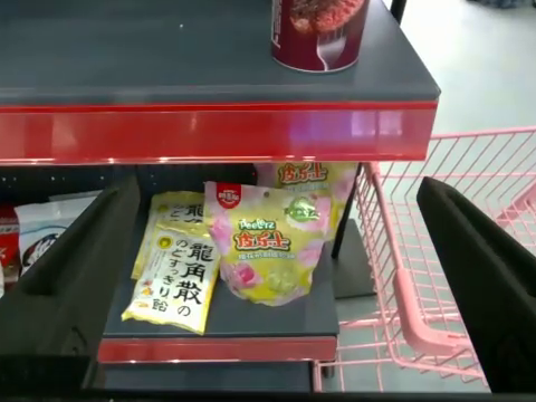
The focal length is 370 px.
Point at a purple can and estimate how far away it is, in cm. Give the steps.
Location: (318, 26)
Endpoints: (271, 36), (361, 36)
Size in pixels = 361 - 271 = 90 px
Physical size ≈ 6.0 cm
Distance = focal length * physical size / size in pixels = 370 * 6.0 / 90 = 24.7 cm
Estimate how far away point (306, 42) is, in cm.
24.4
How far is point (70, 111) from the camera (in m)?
0.242
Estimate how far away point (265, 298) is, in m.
0.576
